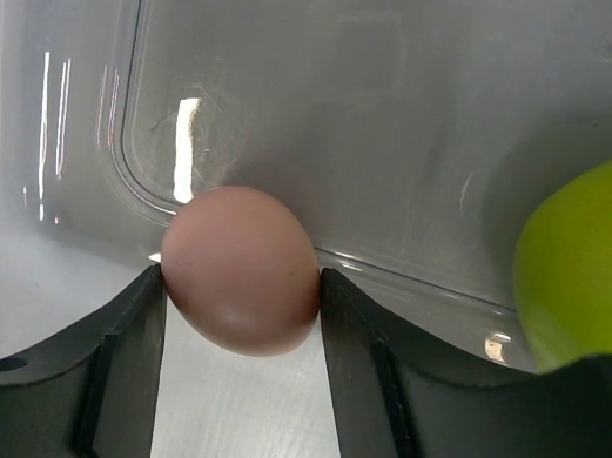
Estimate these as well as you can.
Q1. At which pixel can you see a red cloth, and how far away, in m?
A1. No red cloth in this image.

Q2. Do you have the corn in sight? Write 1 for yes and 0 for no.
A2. 0

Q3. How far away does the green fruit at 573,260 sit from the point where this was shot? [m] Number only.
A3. 0.110

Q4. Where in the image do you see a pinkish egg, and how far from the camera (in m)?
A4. 239,271, 0.128 meters

